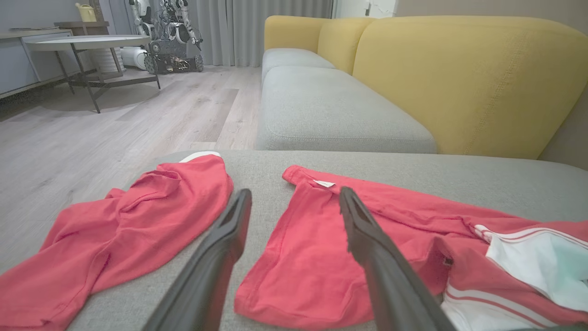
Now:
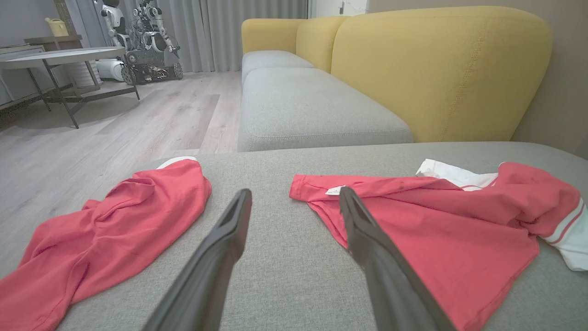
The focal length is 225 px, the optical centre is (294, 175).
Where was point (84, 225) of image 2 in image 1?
[107, 213]
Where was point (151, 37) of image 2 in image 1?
[176, 27]
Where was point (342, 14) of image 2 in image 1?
[367, 15]
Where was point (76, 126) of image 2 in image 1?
[98, 110]
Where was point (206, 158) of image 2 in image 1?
[228, 154]
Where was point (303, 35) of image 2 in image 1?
[327, 35]
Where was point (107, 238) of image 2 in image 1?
[131, 230]
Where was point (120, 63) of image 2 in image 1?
[144, 52]
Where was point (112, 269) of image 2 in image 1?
[134, 261]
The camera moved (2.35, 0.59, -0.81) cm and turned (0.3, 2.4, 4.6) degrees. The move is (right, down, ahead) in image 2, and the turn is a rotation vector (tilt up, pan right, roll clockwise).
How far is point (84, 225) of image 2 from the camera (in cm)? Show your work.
In image 1: (107, 213)
Lens distortion: too large to triangulate
Estimated depth ≈ 25.7 cm
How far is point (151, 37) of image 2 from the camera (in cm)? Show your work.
In image 1: (176, 27)
Lens distortion: small
With the camera's turn undone = (176, 27) rotated by (-0.3, -2.4, -4.6) degrees = (152, 36)
Shift in x = 152 - 151 = 1 px, too small to triangulate
Estimated depth ≈ 268.7 cm
